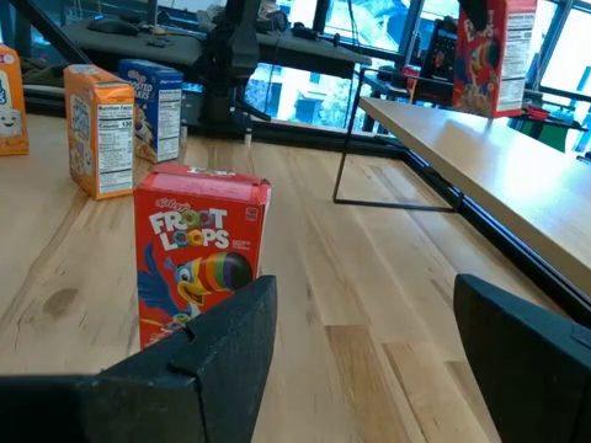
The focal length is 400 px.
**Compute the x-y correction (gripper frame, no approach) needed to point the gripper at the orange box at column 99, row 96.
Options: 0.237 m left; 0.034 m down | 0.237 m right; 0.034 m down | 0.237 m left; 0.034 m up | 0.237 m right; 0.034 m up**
0.237 m left; 0.034 m up

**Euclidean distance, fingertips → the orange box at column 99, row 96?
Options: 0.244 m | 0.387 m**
0.387 m

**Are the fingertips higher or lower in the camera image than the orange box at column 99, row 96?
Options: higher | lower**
lower

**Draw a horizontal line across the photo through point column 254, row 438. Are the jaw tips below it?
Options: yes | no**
no

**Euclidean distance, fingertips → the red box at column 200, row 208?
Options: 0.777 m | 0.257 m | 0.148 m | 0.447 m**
0.148 m

